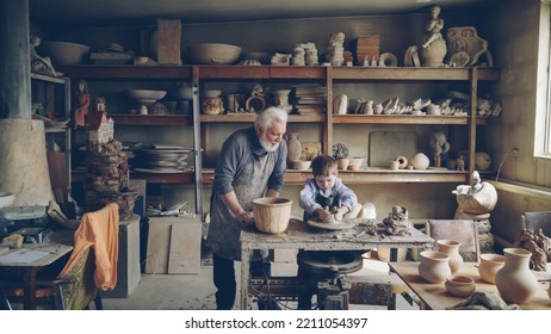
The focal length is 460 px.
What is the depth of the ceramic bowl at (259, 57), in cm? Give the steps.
Opposite edges: (242, 55), (270, 59)
True size ≈ 30.5 cm
Size in the image = sqrt((270 - 242)^2 + (59 - 55)^2) = 28 px
Distance from the camera = focal length * true size / size in the image = 460 * 30.5 / 28 = 501.1 cm
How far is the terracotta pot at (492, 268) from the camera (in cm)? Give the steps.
Opposite edges: (491, 253), (491, 283)
True size ≈ 14.5 cm
Size in the image = 283 - 253 = 30 px
Distance from the camera = focal length * true size / size in the image = 460 * 14.5 / 30 = 222.3 cm
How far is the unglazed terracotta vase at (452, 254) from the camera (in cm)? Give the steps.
Opposite edges: (446, 239), (453, 273)
True size ≈ 18.0 cm
Size in the image = sqrt((453 - 446)^2 + (273 - 239)^2) = 35 px
Distance from the camera = focal length * true size / size in the image = 460 * 18.0 / 35 = 236.6 cm
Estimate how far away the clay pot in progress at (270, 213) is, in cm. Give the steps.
Opposite edges: (252, 205), (292, 205)
True size ≈ 21.8 cm
Size in the image = 292 - 252 = 40 px
Distance from the camera = focal length * true size / size in the image = 460 * 21.8 / 40 = 250.7 cm
